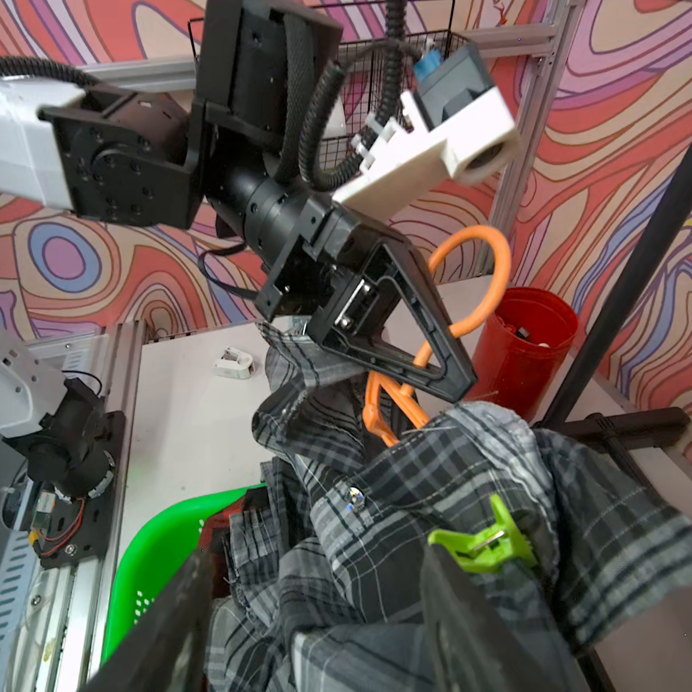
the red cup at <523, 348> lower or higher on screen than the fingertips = higher
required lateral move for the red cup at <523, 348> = right
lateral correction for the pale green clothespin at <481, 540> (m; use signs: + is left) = -0.06
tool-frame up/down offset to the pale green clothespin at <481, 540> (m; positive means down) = 0.04
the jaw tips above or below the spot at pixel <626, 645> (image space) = above
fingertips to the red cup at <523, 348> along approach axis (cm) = 35
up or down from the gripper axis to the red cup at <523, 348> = down
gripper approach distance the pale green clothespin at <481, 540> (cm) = 4
